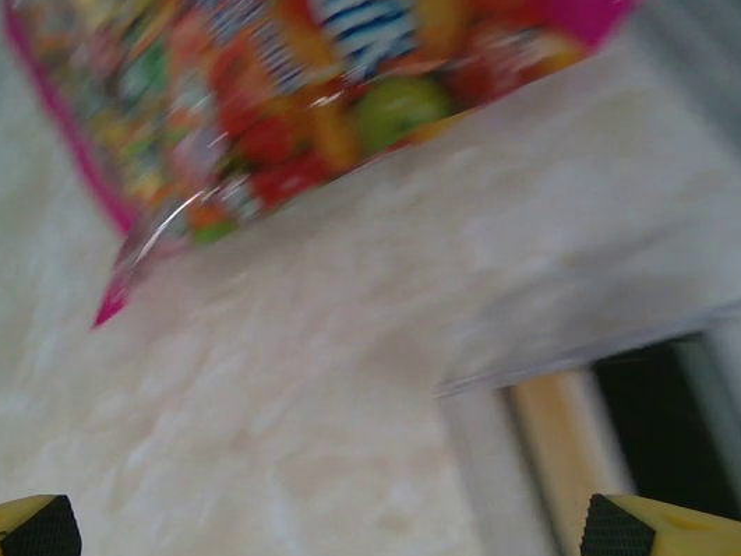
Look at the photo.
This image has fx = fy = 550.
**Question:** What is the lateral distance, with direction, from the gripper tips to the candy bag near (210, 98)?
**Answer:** 5.2 cm left.

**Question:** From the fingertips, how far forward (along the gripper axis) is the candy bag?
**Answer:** 18.8 cm.

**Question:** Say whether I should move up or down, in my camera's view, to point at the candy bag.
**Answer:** Up.

